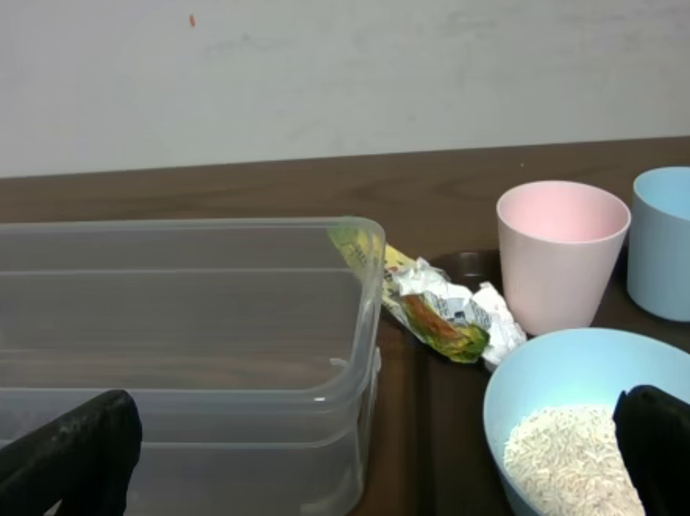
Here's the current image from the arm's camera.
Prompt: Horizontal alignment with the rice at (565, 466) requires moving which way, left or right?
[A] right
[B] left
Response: A

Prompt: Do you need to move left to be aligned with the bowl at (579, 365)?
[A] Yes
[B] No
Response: B

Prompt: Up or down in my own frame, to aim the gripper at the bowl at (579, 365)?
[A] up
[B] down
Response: B

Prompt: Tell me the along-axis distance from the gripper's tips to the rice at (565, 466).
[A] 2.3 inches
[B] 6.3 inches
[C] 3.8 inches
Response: C

